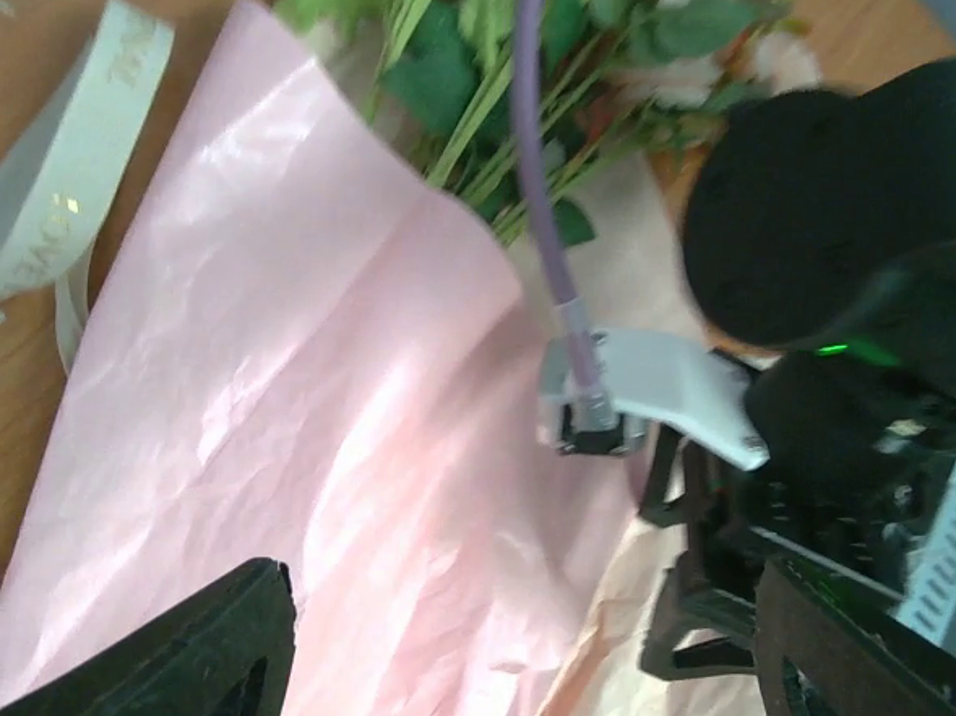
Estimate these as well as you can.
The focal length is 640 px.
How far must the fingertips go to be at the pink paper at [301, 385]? ~204 mm
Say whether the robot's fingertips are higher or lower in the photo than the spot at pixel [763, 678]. higher
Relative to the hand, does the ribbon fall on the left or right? left
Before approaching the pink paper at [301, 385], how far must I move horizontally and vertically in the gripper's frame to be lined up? left 96 mm, down 52 mm
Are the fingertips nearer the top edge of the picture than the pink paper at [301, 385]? no
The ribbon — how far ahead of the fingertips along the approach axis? ~166 mm
